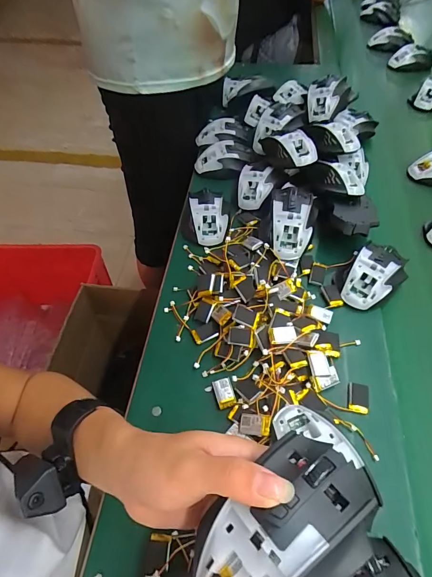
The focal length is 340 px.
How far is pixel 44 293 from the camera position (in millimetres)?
1129

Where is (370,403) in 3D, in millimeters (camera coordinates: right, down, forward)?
(173, 129, 382)

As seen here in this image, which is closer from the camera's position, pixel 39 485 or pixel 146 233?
pixel 39 485

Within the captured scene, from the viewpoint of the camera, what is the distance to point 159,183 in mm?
722

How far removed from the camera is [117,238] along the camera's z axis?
64.08 inches

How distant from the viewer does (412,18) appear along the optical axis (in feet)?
3.751

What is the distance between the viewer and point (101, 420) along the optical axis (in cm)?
27.7

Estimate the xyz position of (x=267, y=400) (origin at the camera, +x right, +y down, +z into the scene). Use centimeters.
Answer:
(5.7, 12.3, 37.5)

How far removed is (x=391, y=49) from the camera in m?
0.929

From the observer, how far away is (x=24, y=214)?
1.726 m

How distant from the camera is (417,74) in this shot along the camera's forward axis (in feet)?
2.905

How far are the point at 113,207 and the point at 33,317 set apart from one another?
73.1cm

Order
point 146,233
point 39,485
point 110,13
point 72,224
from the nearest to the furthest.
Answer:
point 39,485
point 110,13
point 146,233
point 72,224

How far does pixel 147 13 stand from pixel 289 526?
71.7 cm

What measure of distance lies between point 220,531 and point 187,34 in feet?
2.522

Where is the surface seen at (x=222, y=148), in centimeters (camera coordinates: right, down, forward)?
(1.2, -25.7, 62.2)

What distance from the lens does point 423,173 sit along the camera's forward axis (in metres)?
0.614

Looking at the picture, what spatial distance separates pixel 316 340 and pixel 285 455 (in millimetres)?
205

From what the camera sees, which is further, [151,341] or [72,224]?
[72,224]

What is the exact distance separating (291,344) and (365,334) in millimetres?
110

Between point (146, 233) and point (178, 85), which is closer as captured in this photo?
point (178, 85)

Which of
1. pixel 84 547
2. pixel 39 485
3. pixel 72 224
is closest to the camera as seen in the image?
pixel 39 485

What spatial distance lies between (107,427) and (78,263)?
93.5 cm
